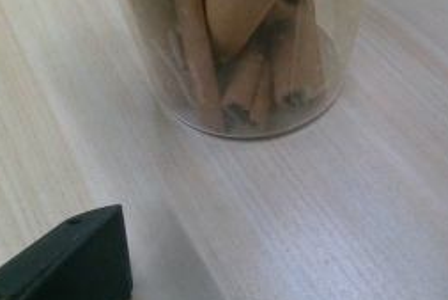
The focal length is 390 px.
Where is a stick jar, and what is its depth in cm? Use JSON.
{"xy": [247, 43], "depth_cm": 9.4}
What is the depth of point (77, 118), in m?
0.12
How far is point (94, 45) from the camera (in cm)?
13.5
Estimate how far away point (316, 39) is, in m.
0.10
